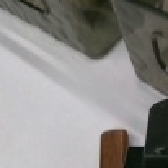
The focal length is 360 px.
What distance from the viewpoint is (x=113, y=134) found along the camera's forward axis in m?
0.205

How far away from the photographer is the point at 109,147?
0.200 m

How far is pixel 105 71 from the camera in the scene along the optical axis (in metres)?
0.256

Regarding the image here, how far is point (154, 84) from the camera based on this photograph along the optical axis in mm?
223

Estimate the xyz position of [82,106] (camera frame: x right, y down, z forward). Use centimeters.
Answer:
(0.0, 1.5, 24.3)

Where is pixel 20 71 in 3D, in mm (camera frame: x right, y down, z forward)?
(-46, -10, 287)

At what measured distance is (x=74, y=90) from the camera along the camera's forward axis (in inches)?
10.04

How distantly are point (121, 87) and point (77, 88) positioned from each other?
3.2 cm

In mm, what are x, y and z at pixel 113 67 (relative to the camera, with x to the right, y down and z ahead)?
(21, -12, 255)

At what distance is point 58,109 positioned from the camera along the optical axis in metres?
0.249

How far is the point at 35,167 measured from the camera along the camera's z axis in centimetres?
22.7

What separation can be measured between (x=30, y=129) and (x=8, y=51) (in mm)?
85

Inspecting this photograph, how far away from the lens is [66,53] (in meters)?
0.281

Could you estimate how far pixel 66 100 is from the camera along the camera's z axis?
252mm

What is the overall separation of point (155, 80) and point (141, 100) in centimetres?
1.8
